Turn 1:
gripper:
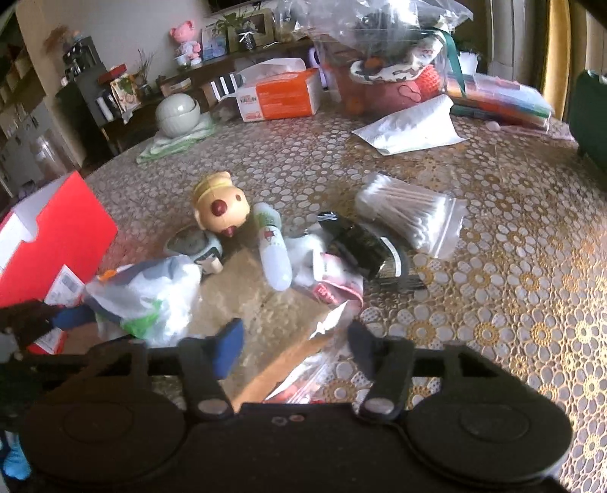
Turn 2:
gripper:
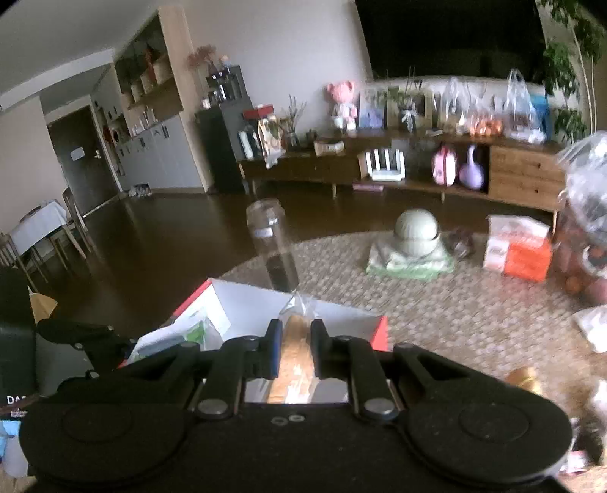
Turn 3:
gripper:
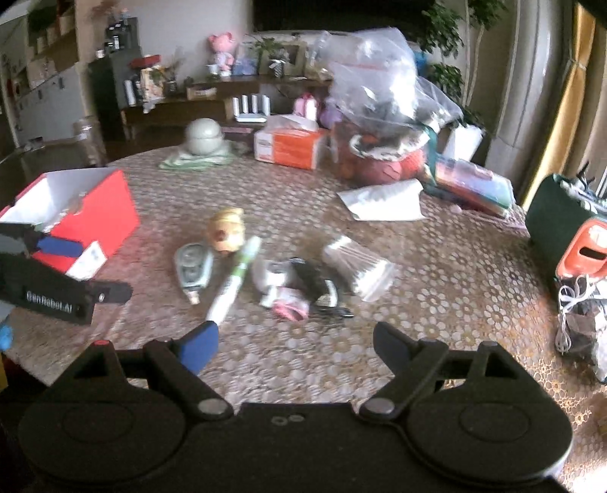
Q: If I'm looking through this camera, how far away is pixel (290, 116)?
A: 52.4 cm.
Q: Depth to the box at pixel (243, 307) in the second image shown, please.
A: 42.6 cm.
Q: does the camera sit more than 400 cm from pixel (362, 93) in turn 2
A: No.
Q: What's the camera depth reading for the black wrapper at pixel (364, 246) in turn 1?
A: 18.5 cm.
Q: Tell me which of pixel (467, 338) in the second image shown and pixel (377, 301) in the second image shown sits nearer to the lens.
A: Pixel (467, 338) in the second image shown.
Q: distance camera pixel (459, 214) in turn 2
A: 148.8 cm.
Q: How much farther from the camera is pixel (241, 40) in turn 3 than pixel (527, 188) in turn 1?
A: 137.6 cm.
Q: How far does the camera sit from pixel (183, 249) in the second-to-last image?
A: 205.0 cm.
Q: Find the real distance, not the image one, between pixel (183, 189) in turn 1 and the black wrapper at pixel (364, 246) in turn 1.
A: 28.0 cm.
